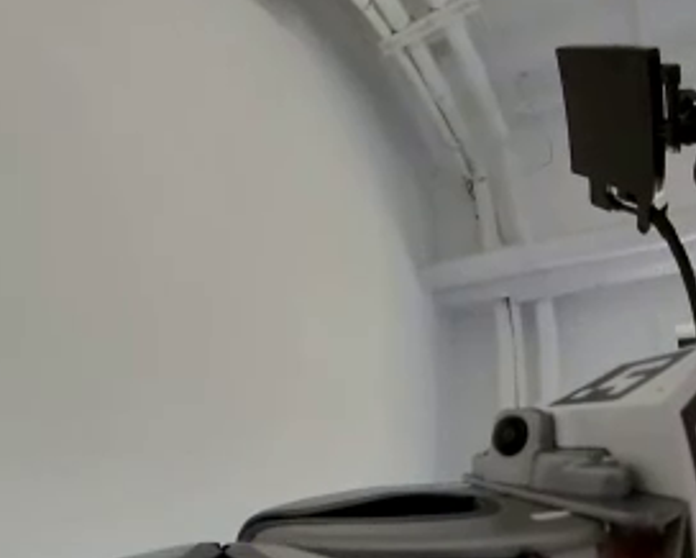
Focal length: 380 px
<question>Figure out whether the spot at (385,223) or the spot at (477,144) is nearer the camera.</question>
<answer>spot at (385,223)</answer>
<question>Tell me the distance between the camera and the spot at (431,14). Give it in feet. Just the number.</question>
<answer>5.0</answer>
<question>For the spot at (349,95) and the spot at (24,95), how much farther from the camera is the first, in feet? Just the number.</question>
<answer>4.1</answer>
